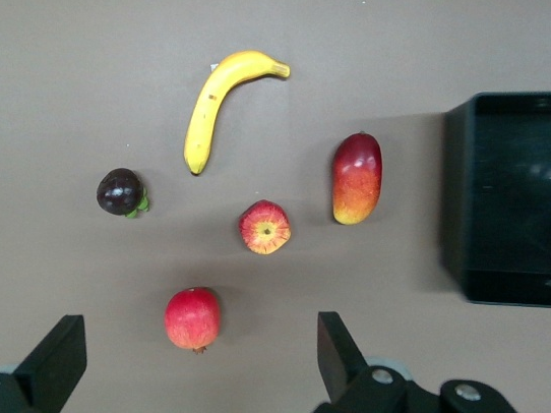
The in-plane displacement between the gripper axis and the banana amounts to 30 mm right and 168 mm up.
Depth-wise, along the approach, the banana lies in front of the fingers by 357 mm.
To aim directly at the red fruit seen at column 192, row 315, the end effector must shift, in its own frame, down.
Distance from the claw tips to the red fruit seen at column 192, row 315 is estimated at 368 mm.
